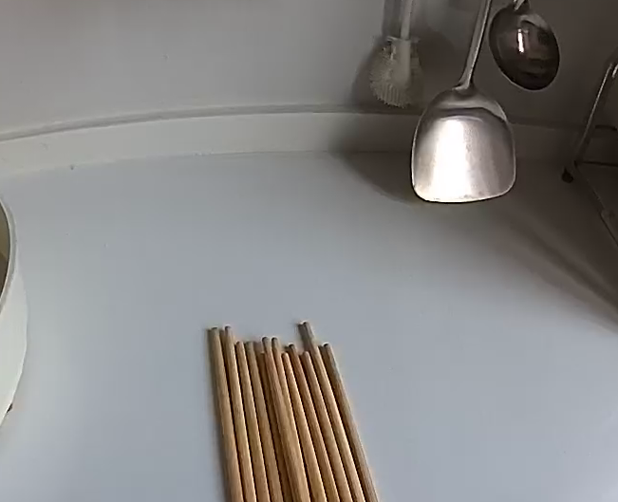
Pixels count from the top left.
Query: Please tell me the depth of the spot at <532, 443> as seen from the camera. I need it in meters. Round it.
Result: 0.33
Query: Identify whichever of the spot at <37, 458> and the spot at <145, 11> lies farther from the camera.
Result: spot at <145, 11>
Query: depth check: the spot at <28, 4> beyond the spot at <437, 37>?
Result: No
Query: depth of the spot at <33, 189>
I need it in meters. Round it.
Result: 0.48
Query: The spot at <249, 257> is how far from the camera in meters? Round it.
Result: 0.42
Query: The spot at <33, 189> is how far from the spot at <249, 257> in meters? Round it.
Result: 0.21
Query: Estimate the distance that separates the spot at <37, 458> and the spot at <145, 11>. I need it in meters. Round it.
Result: 0.34
